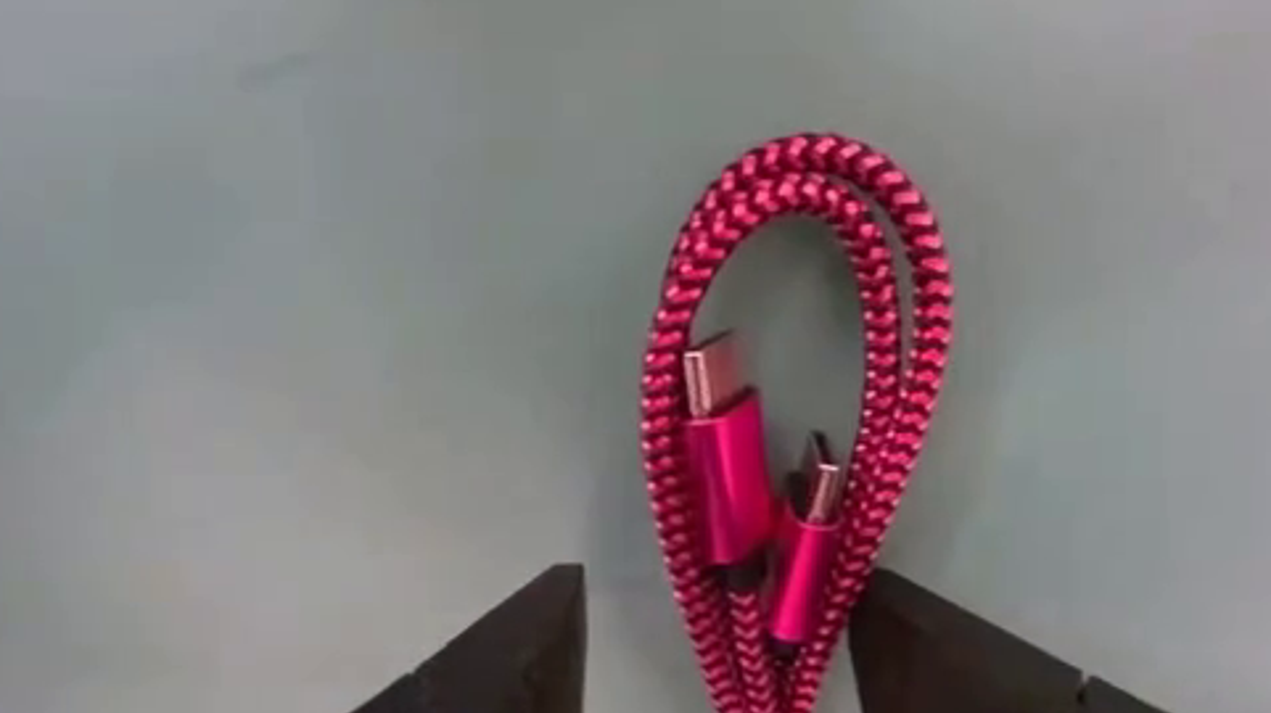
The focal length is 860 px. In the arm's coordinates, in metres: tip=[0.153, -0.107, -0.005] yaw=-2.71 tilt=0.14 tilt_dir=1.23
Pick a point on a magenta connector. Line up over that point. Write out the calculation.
Magenta connector: pixel (722, 434)
Spot straight below the gripper: (723, 602)
Error right in the picture ≈ 0.000 m
Error up in the picture ≈ 0.028 m
Picture right, in the arm's axes = (cos(yaw), sin(yaw)) = (cos(-2.71), sin(-2.71)) = (-0.908, -0.418)
Picture up, in the arm's axes = (-sin(yaw), cos(yaw)) = (0.418, -0.908)
Move = error right × picture right + error up × picture up = 0.000 × (-0.908, -0.418) + 0.028 × (0.418, -0.908) = (0.012, -0.025) m
Goal = tip + move = (0.153, -0.107) + (0.012, -0.025) = (0.165, -0.132) m
Length of the move = √(0.012² + (-0.025)²) = 0.028 m
Lined up before moving (within 0.02 m)? 0.028 ≥ 0.02, so no
